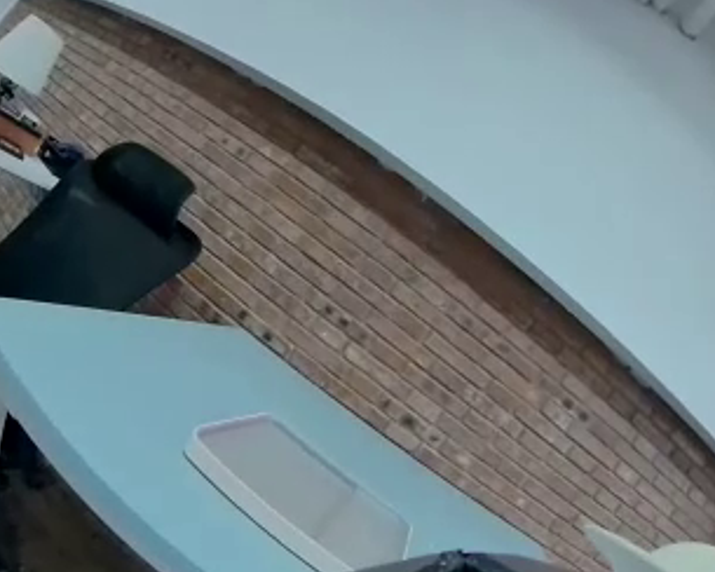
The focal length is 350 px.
> distance from camera to the spot at pixel (681, 289)?
[A] 43.7 centimetres
[B] 85.4 centimetres
B
> What's the range from the camera to the spot at pixel (221, 226)?
[A] 272.1 centimetres
[B] 61.1 centimetres
[C] 128.9 centimetres
[D] 28.9 centimetres
C
> Of the spot at pixel (294, 242) and the spot at pixel (387, 420), which is a longer way from the camera?
[A] the spot at pixel (294, 242)
[B] the spot at pixel (387, 420)
A
> Between the spot at pixel (294, 242) and the spot at pixel (221, 226), how far is it?
[A] 106.0 centimetres
[B] 67.9 centimetres
[C] 43.5 centimetres
[D] 27.9 centimetres
D
> How far into the scene is the spot at pixel (582, 289), counting from the camera?
[A] 46.5 centimetres
[B] 178.0 centimetres
[C] 91.0 centimetres
[D] 348.3 centimetres
C
